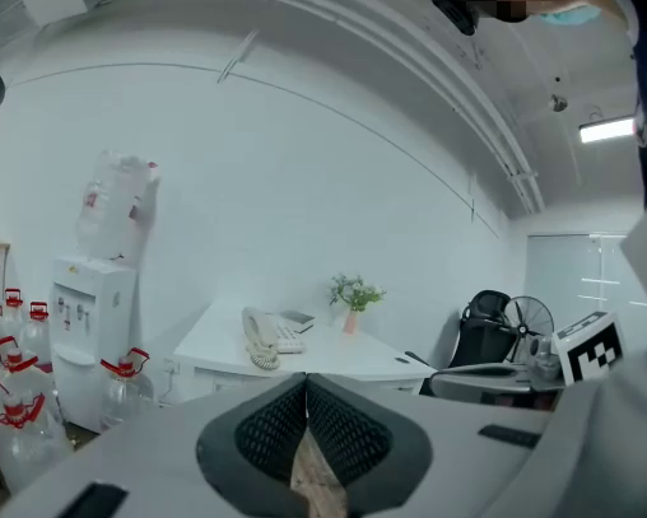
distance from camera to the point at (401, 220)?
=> 1.40 m
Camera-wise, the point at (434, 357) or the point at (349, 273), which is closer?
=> The point at (349, 273)
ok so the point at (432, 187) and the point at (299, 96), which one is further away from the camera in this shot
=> The point at (432, 187)
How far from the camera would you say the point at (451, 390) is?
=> 0.15 m
